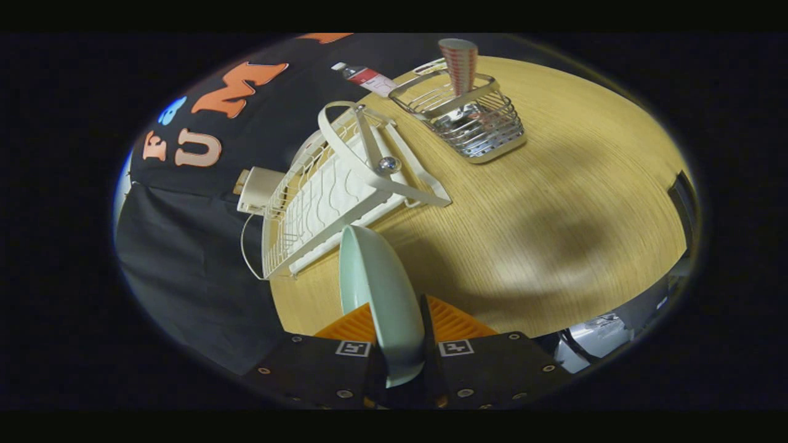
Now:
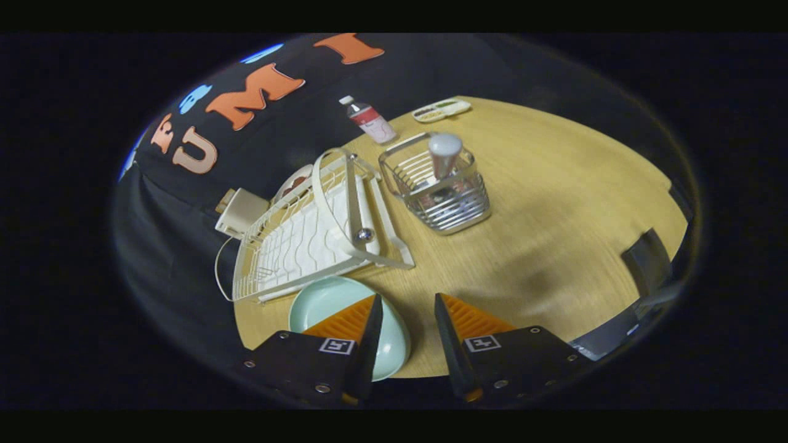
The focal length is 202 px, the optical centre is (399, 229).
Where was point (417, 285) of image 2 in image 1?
[457, 224]
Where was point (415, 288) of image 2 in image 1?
[456, 228]
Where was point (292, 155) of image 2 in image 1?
[299, 124]
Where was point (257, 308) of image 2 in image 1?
[290, 283]
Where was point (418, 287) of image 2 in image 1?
[459, 226]
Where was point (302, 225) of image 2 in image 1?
[322, 186]
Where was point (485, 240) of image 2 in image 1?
[527, 168]
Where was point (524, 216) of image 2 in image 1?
[562, 142]
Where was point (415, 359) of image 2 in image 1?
hidden
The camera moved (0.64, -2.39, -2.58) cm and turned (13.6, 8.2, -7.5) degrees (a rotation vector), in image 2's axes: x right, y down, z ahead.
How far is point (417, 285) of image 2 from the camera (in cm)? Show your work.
Same point in image 1: (457, 224)
Lens distortion: too large to triangulate
Depth ≈ 20.8 cm
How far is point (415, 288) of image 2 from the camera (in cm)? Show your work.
Same point in image 1: (456, 228)
Lens distortion: too large to triangulate
Depth ≈ 20.8 cm
